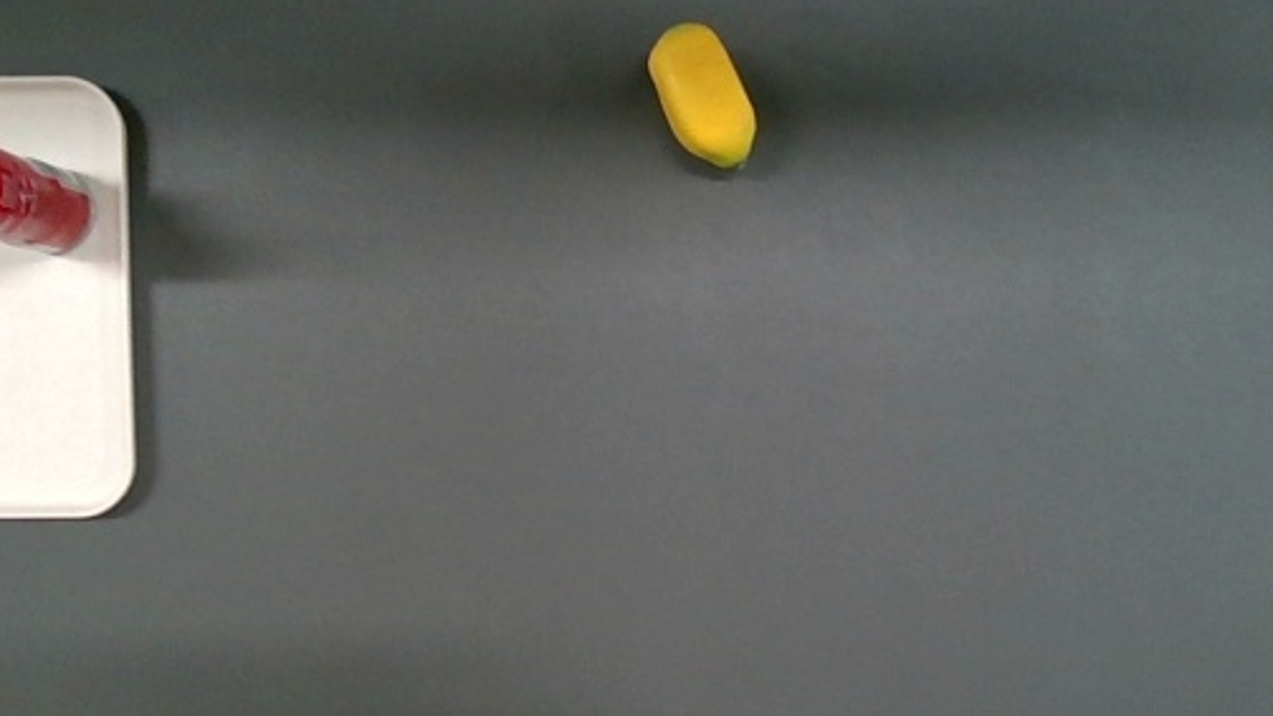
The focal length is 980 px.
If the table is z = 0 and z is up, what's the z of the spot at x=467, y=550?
It's 0 mm up.
